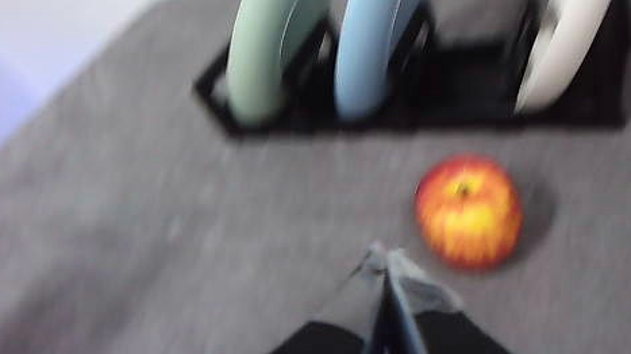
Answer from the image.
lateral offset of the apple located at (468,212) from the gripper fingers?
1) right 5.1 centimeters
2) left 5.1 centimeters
1)
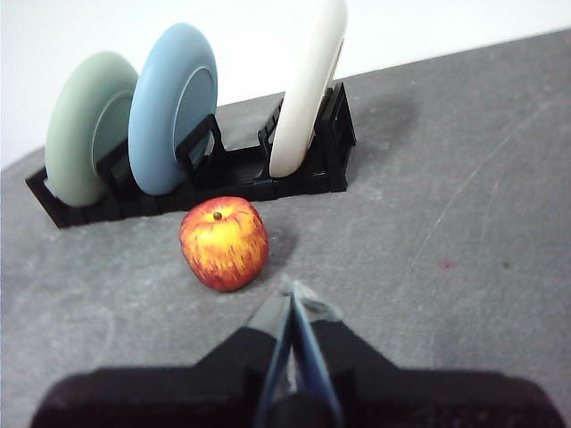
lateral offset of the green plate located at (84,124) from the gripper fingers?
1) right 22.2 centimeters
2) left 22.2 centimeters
2)
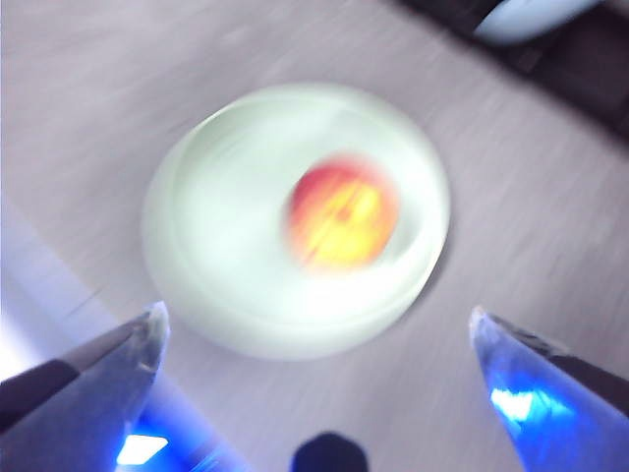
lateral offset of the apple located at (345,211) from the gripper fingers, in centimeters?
Right 1.4 centimeters.
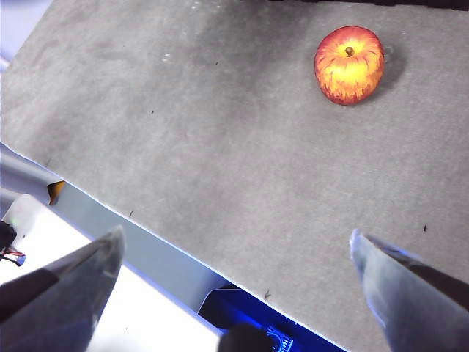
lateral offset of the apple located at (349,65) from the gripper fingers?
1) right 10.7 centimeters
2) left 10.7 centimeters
1)
